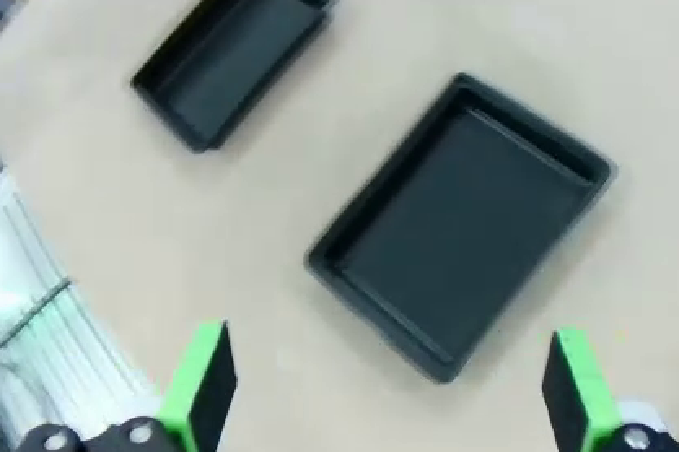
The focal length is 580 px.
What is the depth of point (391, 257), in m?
0.430
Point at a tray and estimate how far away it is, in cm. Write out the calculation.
Position in the image: (443, 234)
Endpoints: (374, 324), (537, 117)
Size in the image = √((537 - 374)² + (324 - 117)²) = 263 px
Real size ≈ 18.7 cm
Distance = focal length × real size / size in the image = 580 × 18.7 / 263 = 41.2 cm
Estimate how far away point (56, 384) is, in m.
0.636
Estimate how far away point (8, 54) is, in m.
0.680
